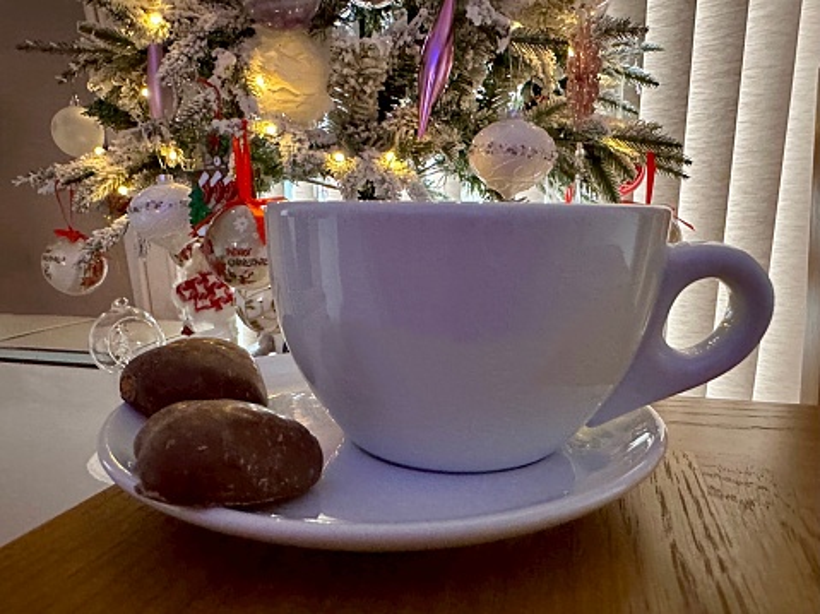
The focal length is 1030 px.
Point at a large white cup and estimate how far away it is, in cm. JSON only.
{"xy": [493, 322], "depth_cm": 28.7}
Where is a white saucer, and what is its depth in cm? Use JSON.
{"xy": [416, 495], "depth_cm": 29.6}
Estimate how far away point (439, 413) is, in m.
0.30
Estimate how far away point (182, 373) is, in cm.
31.4
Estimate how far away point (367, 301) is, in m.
0.29
